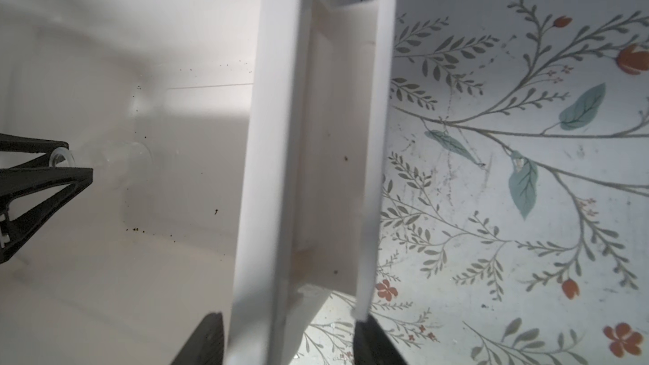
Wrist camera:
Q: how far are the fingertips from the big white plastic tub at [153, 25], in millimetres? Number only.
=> 261
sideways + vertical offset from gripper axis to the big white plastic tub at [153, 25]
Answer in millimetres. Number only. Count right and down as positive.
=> -115, -66
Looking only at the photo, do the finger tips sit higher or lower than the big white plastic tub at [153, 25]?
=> lower
